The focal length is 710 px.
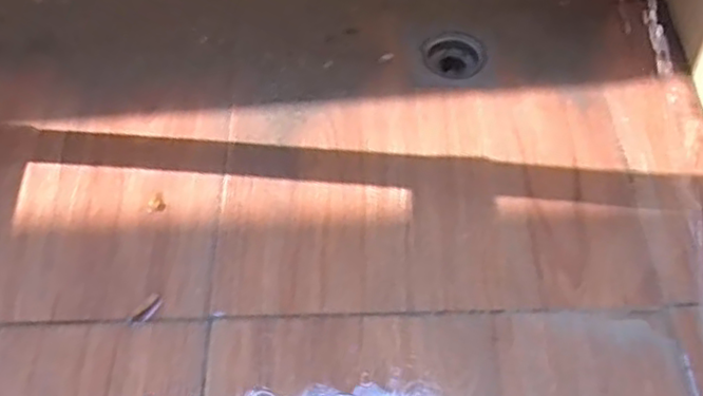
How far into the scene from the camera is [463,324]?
598 mm

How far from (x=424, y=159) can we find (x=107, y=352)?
33.2 centimetres

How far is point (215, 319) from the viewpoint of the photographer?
60.1 centimetres

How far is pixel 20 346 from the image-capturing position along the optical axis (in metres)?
0.591

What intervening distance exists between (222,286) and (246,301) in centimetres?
2.6

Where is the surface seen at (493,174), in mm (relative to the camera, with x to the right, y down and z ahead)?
(138, -23, 685)

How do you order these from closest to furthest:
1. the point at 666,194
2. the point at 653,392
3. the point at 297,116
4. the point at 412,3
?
the point at 653,392, the point at 666,194, the point at 297,116, the point at 412,3

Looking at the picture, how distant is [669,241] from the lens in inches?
24.77

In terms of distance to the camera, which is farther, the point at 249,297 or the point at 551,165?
the point at 551,165

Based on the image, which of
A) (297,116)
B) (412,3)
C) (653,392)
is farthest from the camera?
(412,3)

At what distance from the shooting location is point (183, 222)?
2.149ft

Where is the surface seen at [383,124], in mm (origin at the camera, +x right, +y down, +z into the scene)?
(33, -75, 721)

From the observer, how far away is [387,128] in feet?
2.355

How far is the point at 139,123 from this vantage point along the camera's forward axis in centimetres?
72.4

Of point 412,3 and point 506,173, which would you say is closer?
point 506,173

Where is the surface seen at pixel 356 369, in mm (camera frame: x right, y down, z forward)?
(4, 137, 573)

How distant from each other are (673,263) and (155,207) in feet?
1.547

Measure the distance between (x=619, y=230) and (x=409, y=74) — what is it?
275 mm

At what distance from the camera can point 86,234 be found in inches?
25.45

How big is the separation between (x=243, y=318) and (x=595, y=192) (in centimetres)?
34.6

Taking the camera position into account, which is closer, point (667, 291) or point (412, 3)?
point (667, 291)

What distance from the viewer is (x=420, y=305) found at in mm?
605

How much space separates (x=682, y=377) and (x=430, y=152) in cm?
30.2
